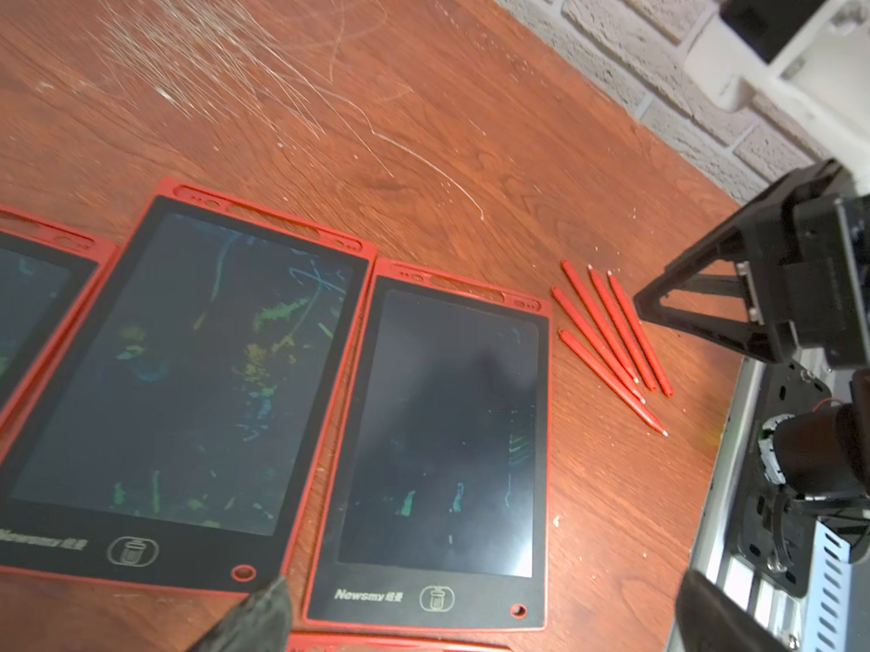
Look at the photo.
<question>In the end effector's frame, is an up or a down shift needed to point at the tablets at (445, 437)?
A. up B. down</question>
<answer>B</answer>
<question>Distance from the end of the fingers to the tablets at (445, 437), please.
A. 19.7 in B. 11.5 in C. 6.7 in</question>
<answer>C</answer>
